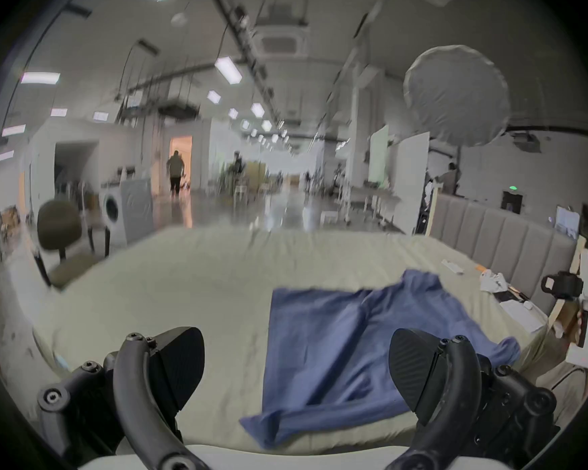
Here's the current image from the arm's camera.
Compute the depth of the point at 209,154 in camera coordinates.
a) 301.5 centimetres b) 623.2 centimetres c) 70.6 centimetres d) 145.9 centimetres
b) 623.2 centimetres
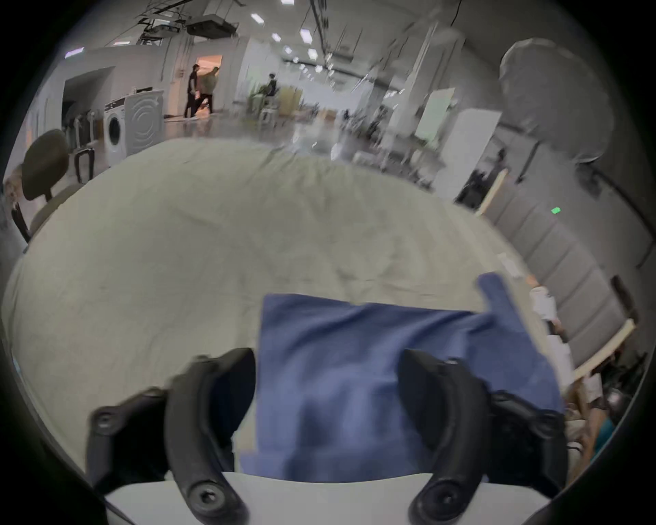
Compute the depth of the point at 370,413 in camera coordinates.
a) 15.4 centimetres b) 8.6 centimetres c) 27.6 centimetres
a) 15.4 centimetres
